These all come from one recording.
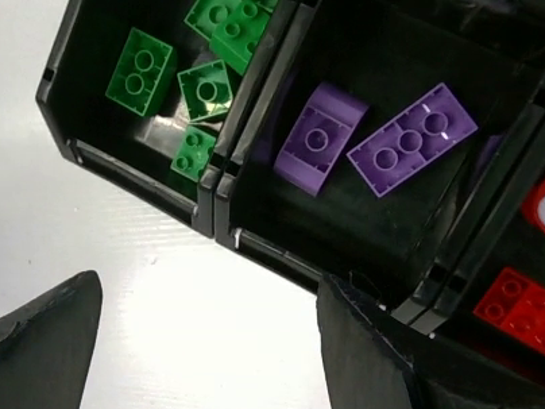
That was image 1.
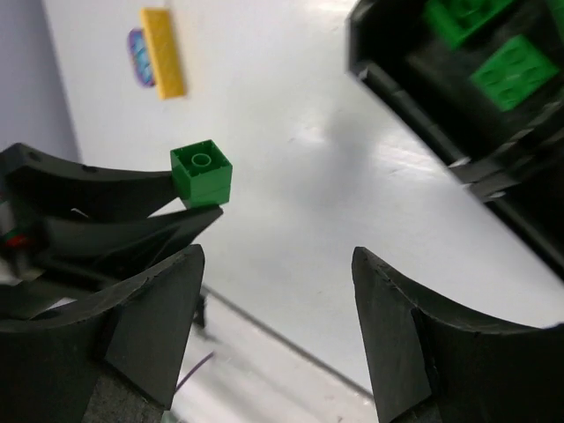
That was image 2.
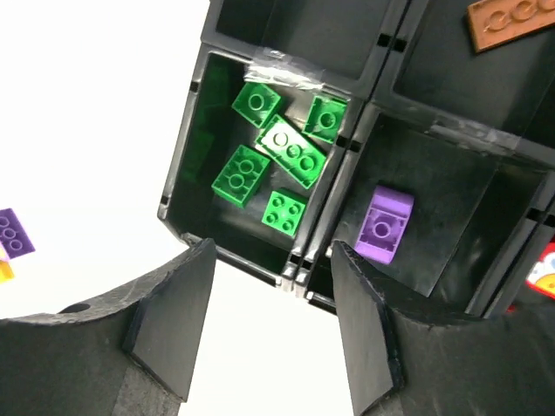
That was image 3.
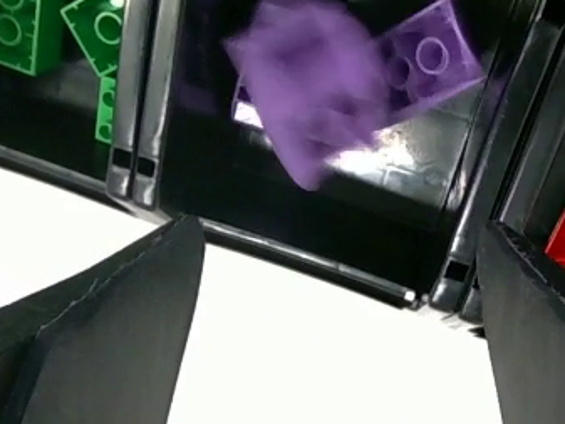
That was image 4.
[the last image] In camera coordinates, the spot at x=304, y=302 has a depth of 331mm.
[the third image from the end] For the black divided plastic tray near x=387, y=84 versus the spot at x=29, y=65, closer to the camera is the black divided plastic tray near x=387, y=84.
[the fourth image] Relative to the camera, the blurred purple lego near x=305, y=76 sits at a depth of 254mm.
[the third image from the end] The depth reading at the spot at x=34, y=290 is 170mm.
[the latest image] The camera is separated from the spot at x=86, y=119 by 319mm.
